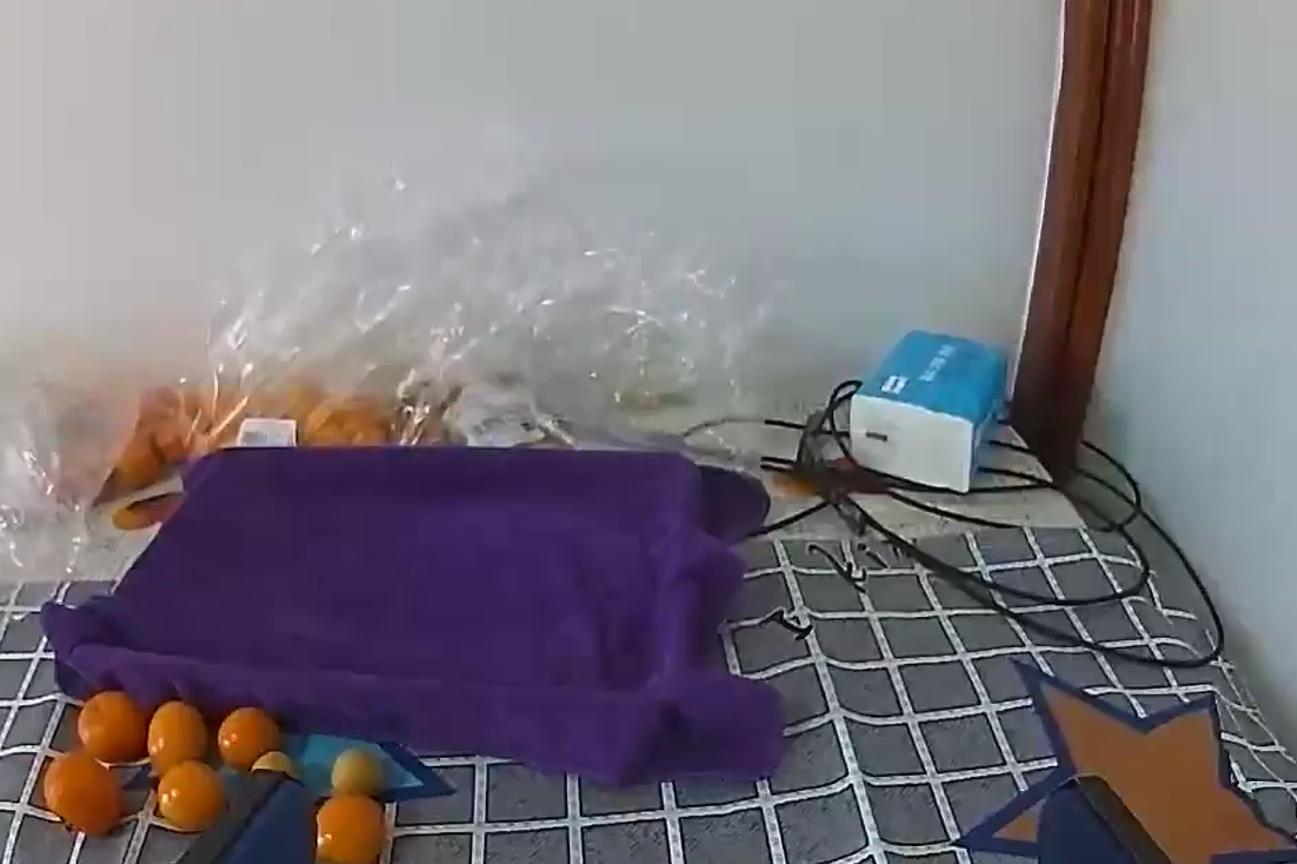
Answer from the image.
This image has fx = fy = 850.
I'm about to grab the blue-white box. How wide is it? Answer: 93 mm
Would you say the purple towel or the blue-white box is farther from the camera? Answer: The blue-white box
What's the distance to the orange at <82, 794> from the camera position? Answer: 316 mm
